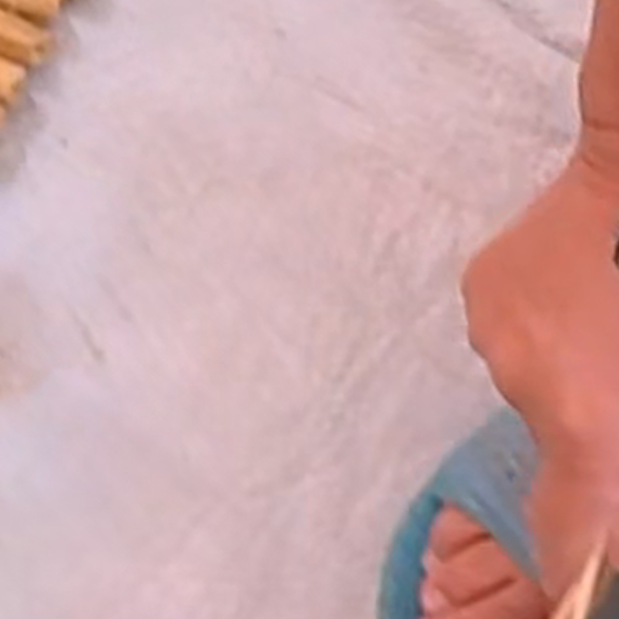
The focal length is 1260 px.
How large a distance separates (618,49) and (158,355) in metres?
0.211

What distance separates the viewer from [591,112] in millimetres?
342

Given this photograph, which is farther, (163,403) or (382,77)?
(382,77)

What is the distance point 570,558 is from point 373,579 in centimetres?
11.3

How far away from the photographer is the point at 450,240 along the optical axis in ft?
1.618

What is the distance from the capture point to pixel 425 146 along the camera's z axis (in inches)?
19.93

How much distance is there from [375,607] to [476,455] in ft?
0.210

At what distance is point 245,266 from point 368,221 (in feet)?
0.170

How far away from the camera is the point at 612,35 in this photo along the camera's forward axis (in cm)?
33.3

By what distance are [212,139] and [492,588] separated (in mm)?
201

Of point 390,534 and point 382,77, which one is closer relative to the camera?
point 390,534

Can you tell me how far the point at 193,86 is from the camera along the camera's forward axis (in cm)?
50.5

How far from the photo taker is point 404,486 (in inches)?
18.25

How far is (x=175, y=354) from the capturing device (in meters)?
0.468

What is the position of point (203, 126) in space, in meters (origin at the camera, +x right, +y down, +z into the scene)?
(-0.042, -0.073, 0.500)

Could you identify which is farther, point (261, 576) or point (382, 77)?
point (382, 77)

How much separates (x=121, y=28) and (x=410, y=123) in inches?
4.92

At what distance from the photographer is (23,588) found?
43.3 cm

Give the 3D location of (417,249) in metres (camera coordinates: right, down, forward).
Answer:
(0.041, -0.024, 0.490)

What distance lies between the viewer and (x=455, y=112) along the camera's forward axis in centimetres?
51.0

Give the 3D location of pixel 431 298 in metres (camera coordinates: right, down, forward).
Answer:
(0.046, -0.005, 0.485)
